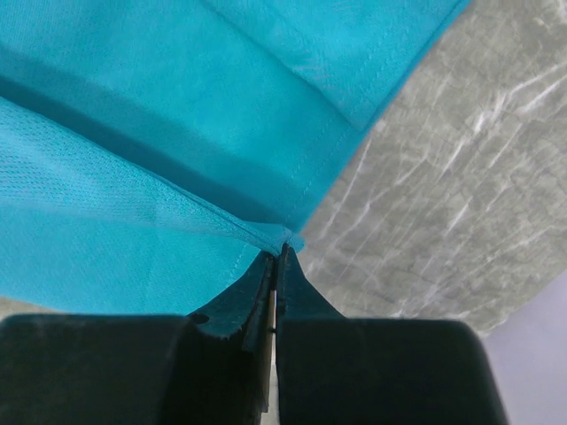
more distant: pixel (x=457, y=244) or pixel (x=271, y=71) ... Pixel (x=457, y=244)
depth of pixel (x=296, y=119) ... 6.0in
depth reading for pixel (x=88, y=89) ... 5.2in
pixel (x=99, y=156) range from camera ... 5.5in
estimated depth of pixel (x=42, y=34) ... 4.7in
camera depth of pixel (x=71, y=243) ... 6.1in
